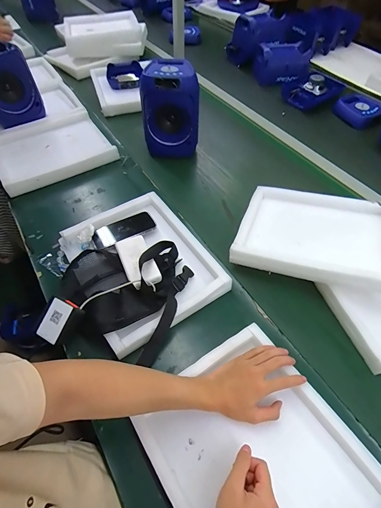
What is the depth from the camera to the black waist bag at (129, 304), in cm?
62.9
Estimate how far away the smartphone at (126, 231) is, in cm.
71.8
